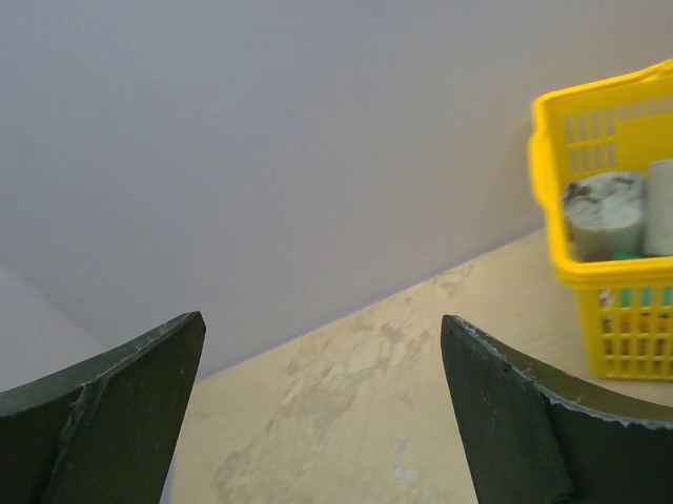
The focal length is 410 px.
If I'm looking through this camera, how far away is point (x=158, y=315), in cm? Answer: Roughly 65.2 cm.
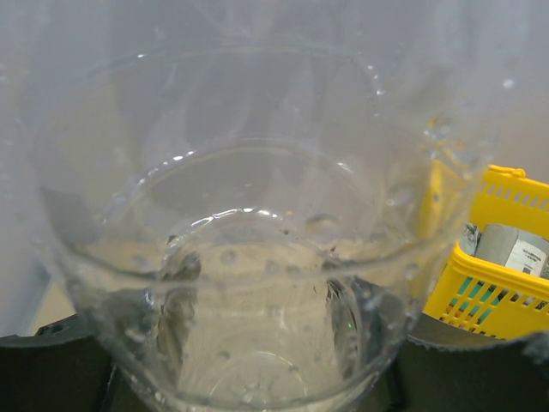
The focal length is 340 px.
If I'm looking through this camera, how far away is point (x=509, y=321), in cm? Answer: Roughly 45.7 cm.
